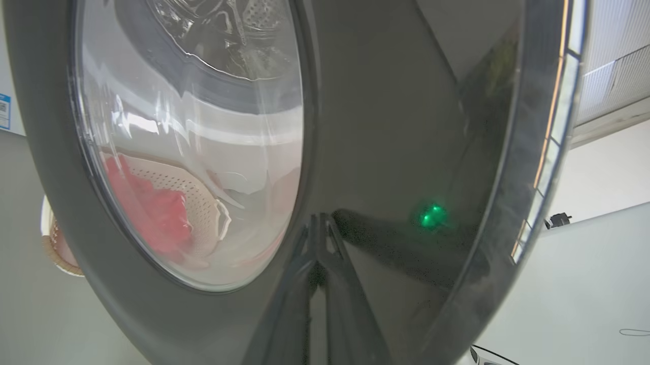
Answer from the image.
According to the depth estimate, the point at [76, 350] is 36.6 centimetres from the camera.
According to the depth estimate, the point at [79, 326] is 38.2 centimetres from the camera.
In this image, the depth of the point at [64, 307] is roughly 37.7 centimetres.
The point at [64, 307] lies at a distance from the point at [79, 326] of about 4.0 centimetres.
